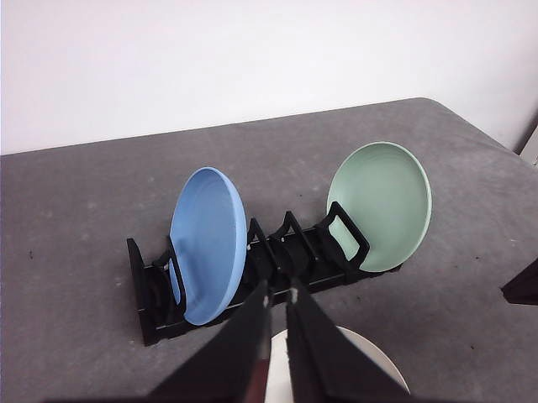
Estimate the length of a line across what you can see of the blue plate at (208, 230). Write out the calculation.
Actual size ≈ 19.3 cm
Edge pixels: (208, 167), (208, 321)
Apparent size = 321 − 167 = 154 px
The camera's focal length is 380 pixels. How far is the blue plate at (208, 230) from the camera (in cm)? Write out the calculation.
Distance = focal length × actual size / apparent size = 380 × 19.3 / 154 = 47.6 cm
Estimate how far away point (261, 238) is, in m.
0.561
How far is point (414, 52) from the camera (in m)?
1.005
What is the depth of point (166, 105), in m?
0.812
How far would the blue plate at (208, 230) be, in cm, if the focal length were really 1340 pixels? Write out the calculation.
Distance = focal length × actual size / apparent size = 1340 × 19.3 / 154 = 167.9 cm
